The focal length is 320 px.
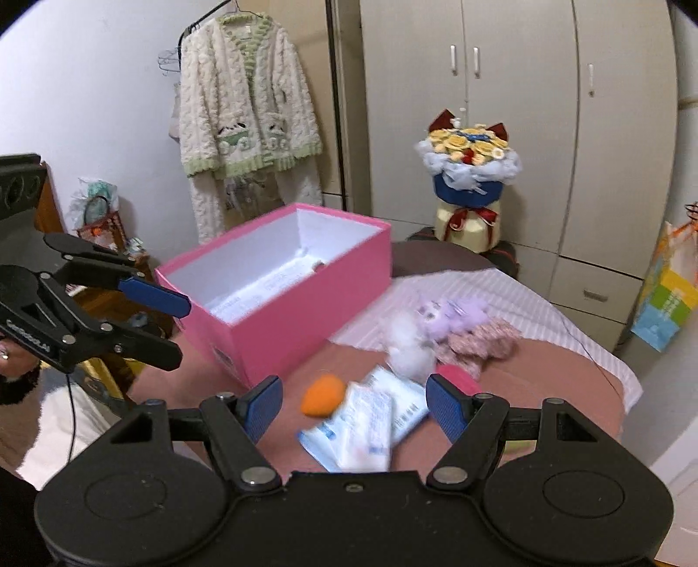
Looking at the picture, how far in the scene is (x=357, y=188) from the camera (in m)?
1.36

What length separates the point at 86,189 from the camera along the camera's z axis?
993mm

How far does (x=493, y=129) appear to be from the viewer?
2.353 ft

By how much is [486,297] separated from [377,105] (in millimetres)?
832

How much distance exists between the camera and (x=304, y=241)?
1.984ft

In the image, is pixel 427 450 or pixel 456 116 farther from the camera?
pixel 456 116

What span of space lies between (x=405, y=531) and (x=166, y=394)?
0.41m

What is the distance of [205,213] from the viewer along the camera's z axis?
3.557 ft

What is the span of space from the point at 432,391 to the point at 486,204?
2.571ft

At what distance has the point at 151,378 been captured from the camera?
0.39 metres

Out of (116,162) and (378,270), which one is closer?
(378,270)

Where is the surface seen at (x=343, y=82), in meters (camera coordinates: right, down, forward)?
(-0.039, -0.895, 1.068)

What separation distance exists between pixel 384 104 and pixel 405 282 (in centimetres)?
76.7

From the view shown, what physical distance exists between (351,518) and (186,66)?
4.099 ft

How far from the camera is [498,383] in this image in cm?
35.1

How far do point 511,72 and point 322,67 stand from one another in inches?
29.06

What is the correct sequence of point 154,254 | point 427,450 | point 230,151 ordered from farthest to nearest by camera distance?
point 154,254, point 230,151, point 427,450

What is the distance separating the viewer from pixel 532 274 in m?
1.01

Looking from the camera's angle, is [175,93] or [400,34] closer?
[400,34]

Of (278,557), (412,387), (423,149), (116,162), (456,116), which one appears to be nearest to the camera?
(278,557)

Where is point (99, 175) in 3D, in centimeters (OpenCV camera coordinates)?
(-118.3, -62.0, 107.4)

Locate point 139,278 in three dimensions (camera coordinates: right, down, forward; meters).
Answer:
(-0.161, -0.022, 0.206)

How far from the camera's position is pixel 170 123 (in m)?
1.25
